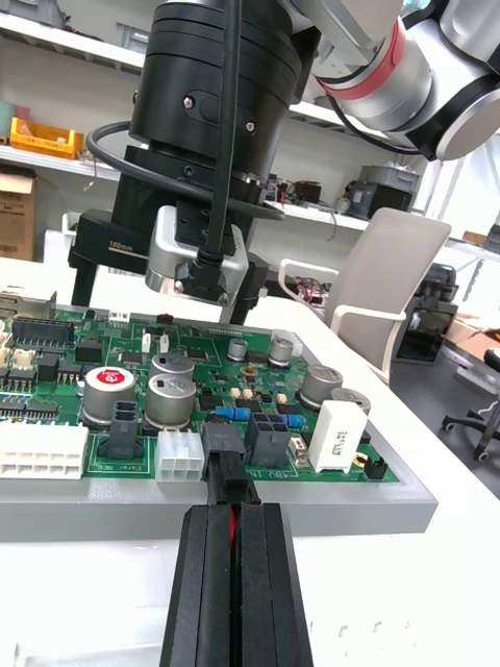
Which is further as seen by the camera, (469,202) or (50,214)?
(469,202)

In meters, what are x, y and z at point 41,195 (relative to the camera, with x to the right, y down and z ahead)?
(-1.206, -0.804, 2.383)

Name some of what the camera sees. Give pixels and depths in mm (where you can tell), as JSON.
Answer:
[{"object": "wire harness", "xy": [227, 488]}, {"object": "white connector", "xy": [178, 456], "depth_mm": 126}, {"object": "small black plug", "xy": [231, 471], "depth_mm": 118}]

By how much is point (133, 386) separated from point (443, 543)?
318mm

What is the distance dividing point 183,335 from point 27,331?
83mm

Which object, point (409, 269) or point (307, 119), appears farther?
point (307, 119)

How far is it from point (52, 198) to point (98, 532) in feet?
8.79

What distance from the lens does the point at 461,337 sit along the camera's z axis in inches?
110.54

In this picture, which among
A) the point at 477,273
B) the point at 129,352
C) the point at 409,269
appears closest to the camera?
the point at 129,352

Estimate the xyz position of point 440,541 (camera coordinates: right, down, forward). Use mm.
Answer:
(162, 175, 338)

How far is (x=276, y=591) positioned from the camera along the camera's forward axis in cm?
7.8

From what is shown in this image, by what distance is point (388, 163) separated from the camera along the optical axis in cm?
301.4

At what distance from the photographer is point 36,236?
8.049 ft

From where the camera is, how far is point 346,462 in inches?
5.87

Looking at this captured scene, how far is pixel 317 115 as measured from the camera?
2460mm

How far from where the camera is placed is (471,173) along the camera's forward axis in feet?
10.06

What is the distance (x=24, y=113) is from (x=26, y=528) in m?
2.80

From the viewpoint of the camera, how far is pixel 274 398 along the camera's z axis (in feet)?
0.64
